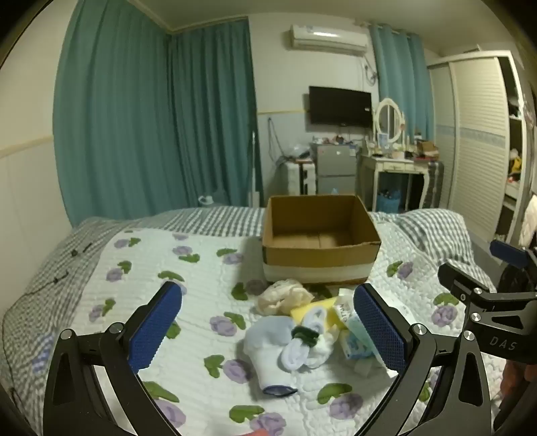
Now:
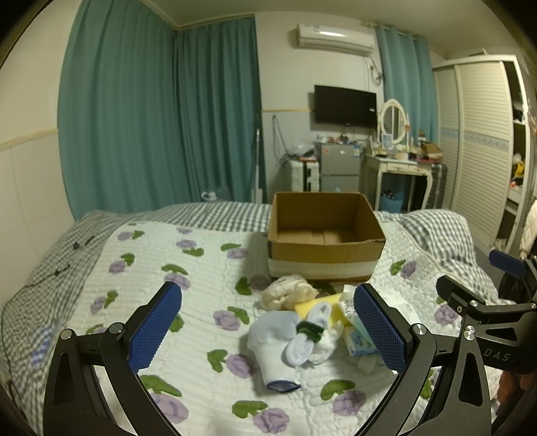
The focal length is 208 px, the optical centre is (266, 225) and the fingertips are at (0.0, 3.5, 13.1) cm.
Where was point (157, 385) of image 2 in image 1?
[154, 391]
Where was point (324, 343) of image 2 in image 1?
[320, 347]
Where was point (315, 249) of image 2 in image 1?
[310, 253]
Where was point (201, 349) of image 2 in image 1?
[197, 354]
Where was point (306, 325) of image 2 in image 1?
[301, 330]
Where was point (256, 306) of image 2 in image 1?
[252, 311]
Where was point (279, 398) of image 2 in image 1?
[275, 402]
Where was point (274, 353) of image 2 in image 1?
[269, 358]
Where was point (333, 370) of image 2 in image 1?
[330, 374]
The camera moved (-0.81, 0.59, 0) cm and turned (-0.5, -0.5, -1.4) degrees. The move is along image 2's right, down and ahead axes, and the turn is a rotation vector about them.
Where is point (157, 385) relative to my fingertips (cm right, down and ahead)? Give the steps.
In image 1: (154, 391)
Lens distortion: too large to triangulate
Depth ≈ 16.2 cm
Right of the camera ≈ -12.8 cm
Down from the camera ≈ 18.7 cm
Offset = (right, down, depth) - fingertips = (-12.8, 18.7, 16.2) - (0.0, 3.5, 13.1) = (-12.8, 15.2, 3.1) cm
Between the fingers? no
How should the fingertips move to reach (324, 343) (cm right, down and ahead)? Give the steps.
In image 1: (320, 347)
Lens distortion: too large to triangulate
Depth ≈ 25.1 cm
Right of the camera ≈ 8.2 cm
Down from the camera ≈ 16.6 cm
Offset = (right, down, depth) - fingertips = (8.2, 16.6, 25.1) - (0.0, 3.5, 13.1) = (8.2, 13.1, 12.0) cm
Between the fingers? no
